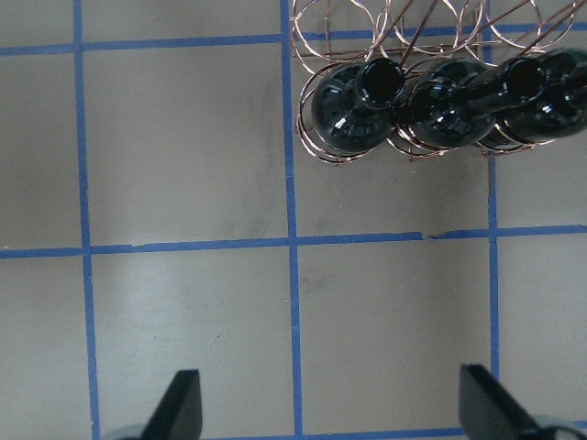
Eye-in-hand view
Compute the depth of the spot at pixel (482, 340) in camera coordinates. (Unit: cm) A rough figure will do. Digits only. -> 51
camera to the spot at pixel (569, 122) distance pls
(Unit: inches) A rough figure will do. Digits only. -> 13
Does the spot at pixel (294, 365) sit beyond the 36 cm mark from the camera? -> Yes.
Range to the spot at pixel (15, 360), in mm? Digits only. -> 504
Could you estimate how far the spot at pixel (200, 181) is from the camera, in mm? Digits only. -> 499
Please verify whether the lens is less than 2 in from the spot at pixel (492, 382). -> No.
